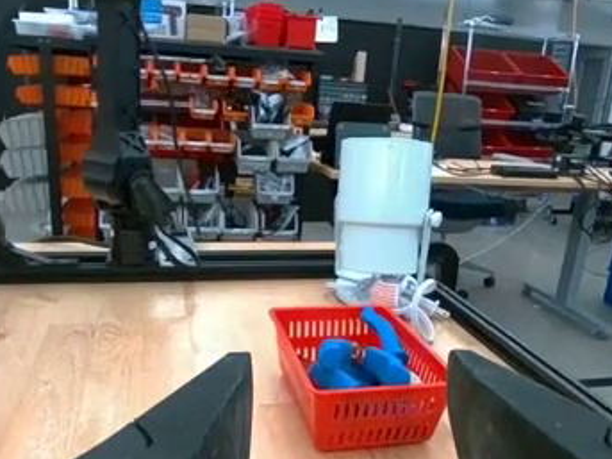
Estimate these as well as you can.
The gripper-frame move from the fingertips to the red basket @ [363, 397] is 35 millimeters right, 162 millimeters down and 246 millimeters forward.
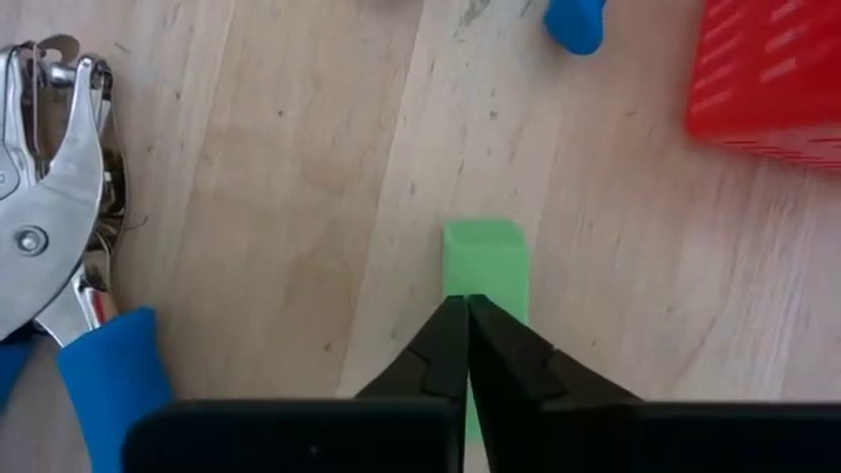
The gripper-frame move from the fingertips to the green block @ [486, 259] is 4 millimeters right, 17 millimeters up and 6 millimeters back.
